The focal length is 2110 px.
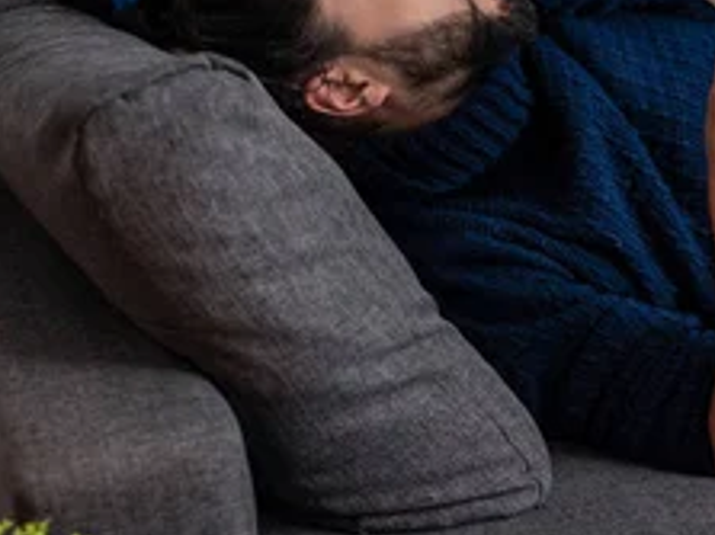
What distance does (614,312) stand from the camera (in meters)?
1.66

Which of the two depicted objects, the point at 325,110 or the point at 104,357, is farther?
the point at 325,110

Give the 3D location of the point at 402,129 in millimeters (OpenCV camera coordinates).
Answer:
(38, -116, 1796)

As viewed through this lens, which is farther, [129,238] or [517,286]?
[517,286]

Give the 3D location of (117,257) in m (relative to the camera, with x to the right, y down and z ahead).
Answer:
(-0.17, -0.01, 1.46)

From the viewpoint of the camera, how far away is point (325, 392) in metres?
1.47

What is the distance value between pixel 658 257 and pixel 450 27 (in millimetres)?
258

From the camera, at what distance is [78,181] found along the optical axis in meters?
1.42

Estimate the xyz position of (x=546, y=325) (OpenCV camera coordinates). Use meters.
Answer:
(0.15, 0.05, 1.66)

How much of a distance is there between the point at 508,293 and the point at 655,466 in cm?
18

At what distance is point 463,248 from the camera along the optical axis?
1713 millimetres

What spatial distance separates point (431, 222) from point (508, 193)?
7cm

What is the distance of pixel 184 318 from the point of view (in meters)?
1.45

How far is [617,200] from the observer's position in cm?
174

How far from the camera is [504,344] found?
1.67 metres

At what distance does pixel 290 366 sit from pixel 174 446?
112 millimetres

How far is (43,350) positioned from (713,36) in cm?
72

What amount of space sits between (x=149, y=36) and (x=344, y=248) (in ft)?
1.06

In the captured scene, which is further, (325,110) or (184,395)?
(325,110)

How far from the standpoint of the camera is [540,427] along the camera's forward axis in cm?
169

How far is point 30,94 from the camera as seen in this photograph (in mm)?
1511
